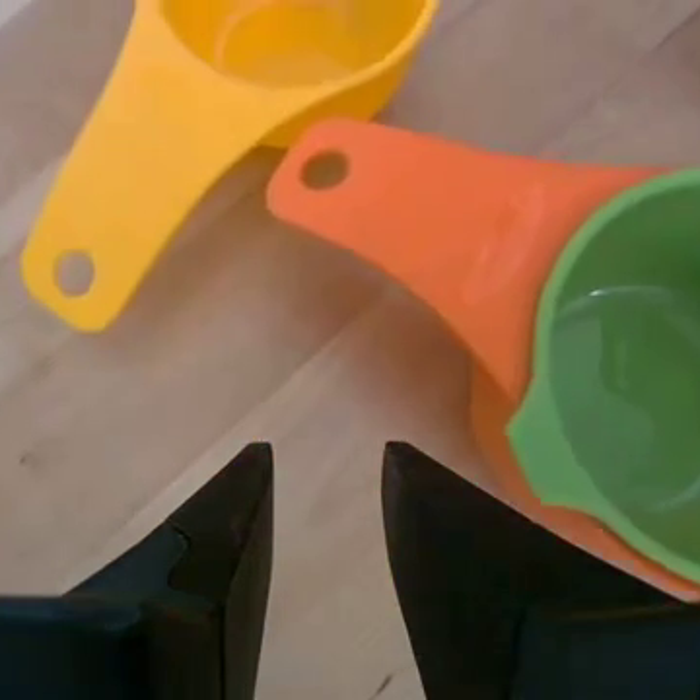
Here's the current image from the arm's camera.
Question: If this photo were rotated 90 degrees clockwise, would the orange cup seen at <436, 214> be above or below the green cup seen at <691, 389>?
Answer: above

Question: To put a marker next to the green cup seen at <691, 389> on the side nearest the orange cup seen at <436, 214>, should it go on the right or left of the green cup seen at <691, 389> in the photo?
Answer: left

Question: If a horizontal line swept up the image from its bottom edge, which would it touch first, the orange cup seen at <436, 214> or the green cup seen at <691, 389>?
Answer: the green cup

